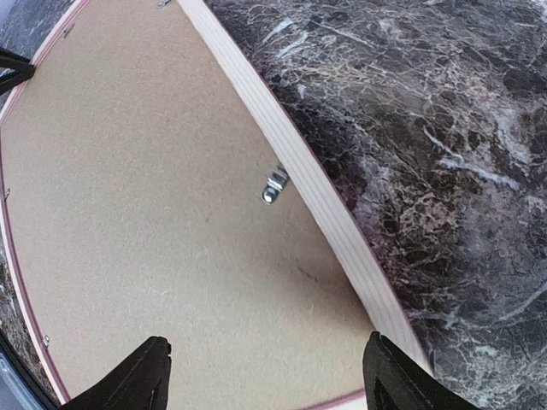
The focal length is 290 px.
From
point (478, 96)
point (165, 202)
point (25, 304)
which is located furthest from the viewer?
point (25, 304)

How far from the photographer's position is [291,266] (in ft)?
0.48

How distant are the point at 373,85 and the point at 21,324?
1.475 feet

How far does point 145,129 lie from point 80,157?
78 mm

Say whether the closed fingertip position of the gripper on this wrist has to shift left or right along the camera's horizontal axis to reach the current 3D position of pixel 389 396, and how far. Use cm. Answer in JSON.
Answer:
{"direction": "right", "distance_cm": 3.9}

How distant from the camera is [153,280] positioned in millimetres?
176

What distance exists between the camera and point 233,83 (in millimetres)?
153

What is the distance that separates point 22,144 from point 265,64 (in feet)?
0.99

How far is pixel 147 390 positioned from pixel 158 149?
14.3 cm

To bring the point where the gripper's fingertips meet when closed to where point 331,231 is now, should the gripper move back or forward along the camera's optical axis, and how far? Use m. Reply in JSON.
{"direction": "forward", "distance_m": 0.039}

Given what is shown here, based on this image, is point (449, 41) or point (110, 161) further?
point (110, 161)

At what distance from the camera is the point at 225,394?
157mm

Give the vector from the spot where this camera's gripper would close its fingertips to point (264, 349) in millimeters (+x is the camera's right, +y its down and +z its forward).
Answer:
(-1, 28, 55)

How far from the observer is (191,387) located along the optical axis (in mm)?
165

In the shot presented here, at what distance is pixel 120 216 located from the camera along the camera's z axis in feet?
0.62

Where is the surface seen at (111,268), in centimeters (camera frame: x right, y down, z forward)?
(-11.2, 4.6, 19.0)

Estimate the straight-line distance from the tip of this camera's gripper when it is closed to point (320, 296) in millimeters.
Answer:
54

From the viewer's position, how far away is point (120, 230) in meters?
0.19

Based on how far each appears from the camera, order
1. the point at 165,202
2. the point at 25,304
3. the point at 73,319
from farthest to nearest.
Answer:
the point at 25,304 → the point at 73,319 → the point at 165,202

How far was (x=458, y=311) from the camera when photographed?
0.12 meters

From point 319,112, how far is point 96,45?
221 millimetres

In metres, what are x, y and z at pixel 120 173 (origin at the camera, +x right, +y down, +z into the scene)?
(-0.103, -0.022, 0.190)

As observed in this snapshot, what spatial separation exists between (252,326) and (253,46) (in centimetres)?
16.6

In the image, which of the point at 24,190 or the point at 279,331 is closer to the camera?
the point at 279,331

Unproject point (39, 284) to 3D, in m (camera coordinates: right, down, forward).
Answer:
(-0.235, 0.082, 0.234)

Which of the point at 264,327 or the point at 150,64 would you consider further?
the point at 150,64

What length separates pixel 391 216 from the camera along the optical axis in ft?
0.44
